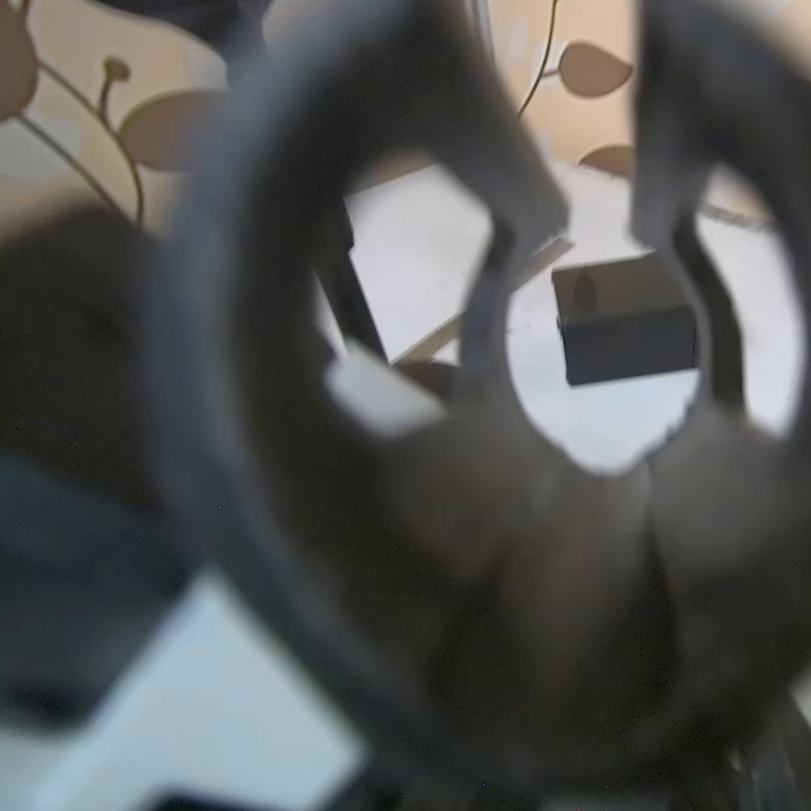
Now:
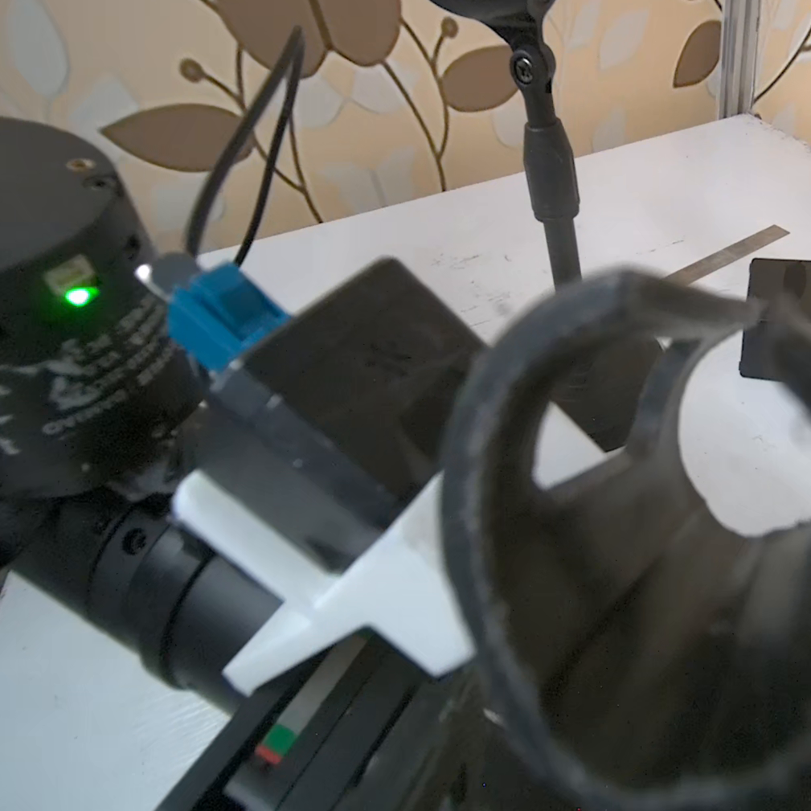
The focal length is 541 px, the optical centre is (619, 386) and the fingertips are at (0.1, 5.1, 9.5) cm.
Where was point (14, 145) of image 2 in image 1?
out of view
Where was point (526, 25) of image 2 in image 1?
[237, 23]
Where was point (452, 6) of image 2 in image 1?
[125, 6]
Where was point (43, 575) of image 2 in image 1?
out of view
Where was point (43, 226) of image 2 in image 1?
out of view
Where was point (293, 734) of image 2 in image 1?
out of view
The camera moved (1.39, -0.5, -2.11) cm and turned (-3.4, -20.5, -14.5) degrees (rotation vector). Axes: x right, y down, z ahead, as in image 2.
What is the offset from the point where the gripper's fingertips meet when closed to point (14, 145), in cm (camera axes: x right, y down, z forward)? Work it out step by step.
In image 1: out of view, so can't triangulate
Depth ~ 11.8 cm
Right of the camera ~ -13.3 cm
Down from the camera ~ -4.9 cm
From the fingertips = (right, down, depth) - fingertips = (-13.3, -4.9, 11.8) - (0.1, 5.1, 9.5) = (-13.4, -10.0, 2.3) cm
Between the fingers? no
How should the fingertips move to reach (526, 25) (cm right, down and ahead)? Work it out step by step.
In image 1: (237, 23)
Lens distortion: small, but non-square pixels can throw off triangulation
Depth ~ 22.6 cm
Right of the camera ~ -3.9 cm
Down from the camera ~ -14.1 cm
From the fingertips = (right, down, depth) - fingertips = (-3.9, -14.1, 22.6) - (0.1, 5.1, 9.5) = (-4.0, -19.2, 13.1) cm
Between the fingers? no
